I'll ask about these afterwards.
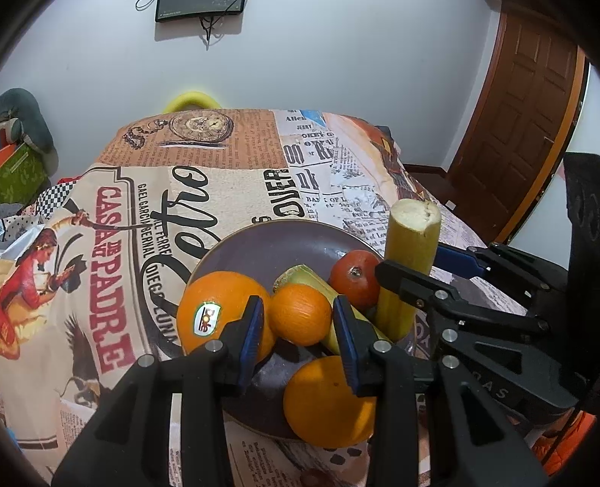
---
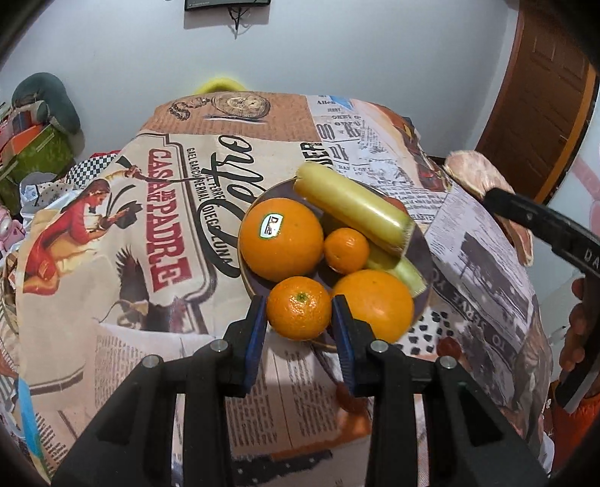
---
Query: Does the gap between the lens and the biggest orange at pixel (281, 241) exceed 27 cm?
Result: No.
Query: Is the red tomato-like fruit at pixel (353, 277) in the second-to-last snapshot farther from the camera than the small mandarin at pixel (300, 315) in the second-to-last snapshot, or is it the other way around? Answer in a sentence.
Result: I think the red tomato-like fruit.
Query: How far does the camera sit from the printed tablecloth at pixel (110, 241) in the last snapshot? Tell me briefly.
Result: Looks like 17.9 cm.
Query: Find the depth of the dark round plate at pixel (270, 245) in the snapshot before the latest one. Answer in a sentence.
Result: It's roughly 21.0 cm from the lens.
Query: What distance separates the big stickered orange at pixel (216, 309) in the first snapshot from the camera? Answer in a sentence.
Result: Its depth is about 11.7 cm.
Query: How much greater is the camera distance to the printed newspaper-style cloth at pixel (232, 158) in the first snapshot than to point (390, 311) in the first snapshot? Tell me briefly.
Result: Estimated 20.1 cm.
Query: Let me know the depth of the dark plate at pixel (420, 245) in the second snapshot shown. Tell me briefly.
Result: Around 22.6 cm.
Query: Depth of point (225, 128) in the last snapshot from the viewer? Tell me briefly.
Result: 36.0 cm or so.
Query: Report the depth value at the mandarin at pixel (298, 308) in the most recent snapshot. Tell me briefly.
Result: Maybe 10.4 cm.
